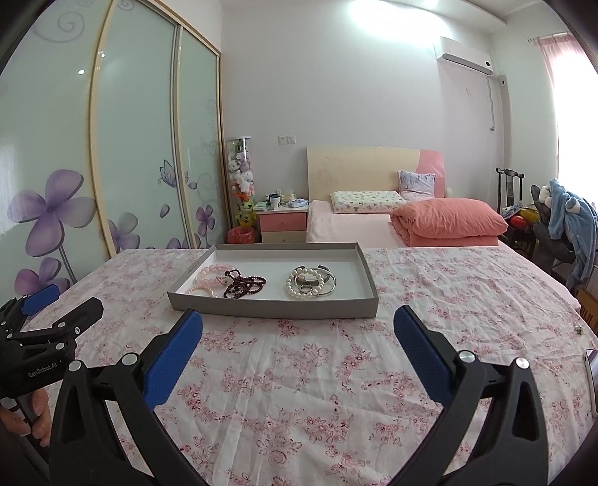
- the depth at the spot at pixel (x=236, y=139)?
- About 2.047 m
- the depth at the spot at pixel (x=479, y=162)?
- About 2.033 m
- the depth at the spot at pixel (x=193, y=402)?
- About 0.181 m
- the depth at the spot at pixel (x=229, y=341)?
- About 0.276 m
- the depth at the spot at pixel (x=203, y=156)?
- About 1.834 m
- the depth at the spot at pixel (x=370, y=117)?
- About 2.015 m
